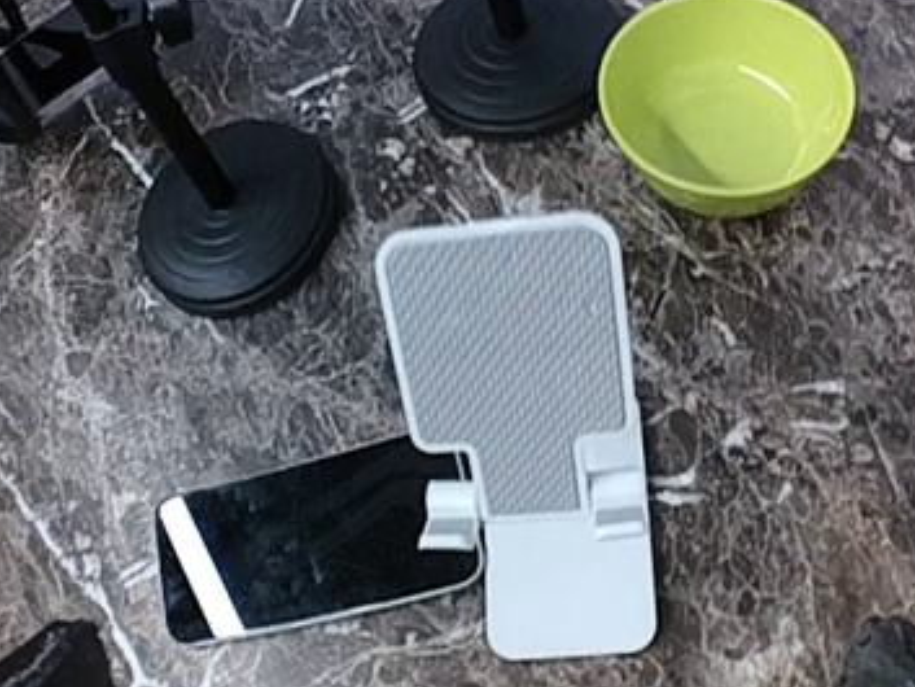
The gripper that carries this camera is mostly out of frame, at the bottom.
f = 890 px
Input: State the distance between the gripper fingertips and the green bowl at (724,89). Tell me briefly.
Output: The green bowl is 0.365 metres away.
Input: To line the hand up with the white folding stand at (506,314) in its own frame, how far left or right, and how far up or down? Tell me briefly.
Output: You'd move 0.008 metres right and 0.035 metres down.
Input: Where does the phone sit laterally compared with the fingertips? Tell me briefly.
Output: 0.072 metres left.
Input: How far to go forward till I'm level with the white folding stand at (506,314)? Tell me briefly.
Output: About 0.143 metres, forward only.
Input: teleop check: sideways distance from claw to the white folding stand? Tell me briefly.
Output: I'd say 0.008 metres right.
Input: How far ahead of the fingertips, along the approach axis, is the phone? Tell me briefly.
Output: Something like 0.203 metres.
